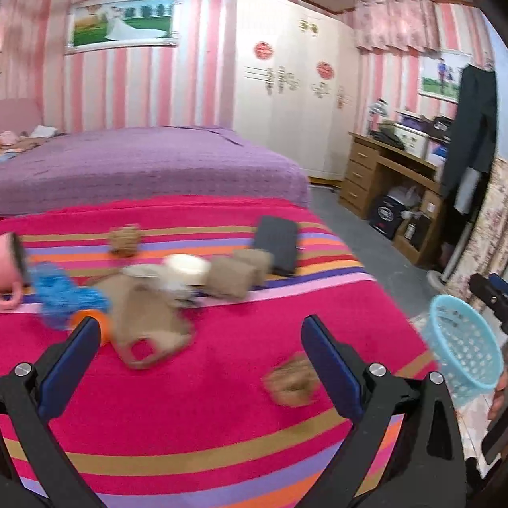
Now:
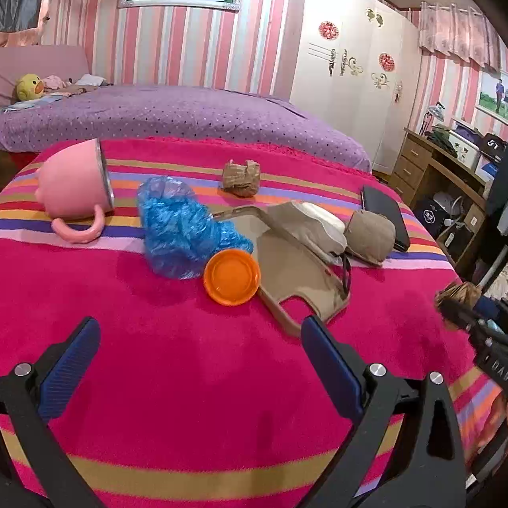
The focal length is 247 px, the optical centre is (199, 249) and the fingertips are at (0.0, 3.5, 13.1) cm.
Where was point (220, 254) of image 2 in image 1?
[79, 314]
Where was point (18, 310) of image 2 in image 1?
out of view
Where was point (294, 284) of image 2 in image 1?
[145, 329]
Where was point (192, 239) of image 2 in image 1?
[63, 304]
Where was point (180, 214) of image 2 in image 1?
[54, 288]
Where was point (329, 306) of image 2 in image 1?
[172, 345]
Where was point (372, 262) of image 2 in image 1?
[233, 298]
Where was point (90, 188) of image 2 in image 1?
[8, 270]
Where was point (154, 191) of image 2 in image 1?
[41, 272]
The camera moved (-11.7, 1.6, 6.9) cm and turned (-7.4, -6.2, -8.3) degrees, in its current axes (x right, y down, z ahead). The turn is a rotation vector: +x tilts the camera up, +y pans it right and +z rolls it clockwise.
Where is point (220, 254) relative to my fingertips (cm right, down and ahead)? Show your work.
Match in image 1: (79, 314)
Lens distortion: too large to triangulate
Depth ≈ 17.0 cm
Right of the camera = (x − centre x) × depth / focal length = (220 − 199) × 17.0 / 247 = 1.4 cm
Down from the camera = (y − centre y) × depth / focal length = (254 − 249) × 17.0 / 247 = 0.3 cm
From the fingertips = (right, down, depth) − fingertips = (1.4, 0.3, 17.0) − (0.0, 3.5, 13.1) = (1.4, -3.2, 3.9) cm
Between the fingers? no
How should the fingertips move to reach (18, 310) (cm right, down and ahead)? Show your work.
Match in image 1: out of view, so can't triangulate
Depth ≈ 14.1 cm
Right of the camera ≈ -13.3 cm
Down from the camera ≈ 4.5 cm
From the fingertips = (right, down, depth) − fingertips = (-13.3, 4.5, 14.1) − (0.0, 3.5, 13.1) = (-13.3, 1.0, 1.0) cm
Between the fingers? no
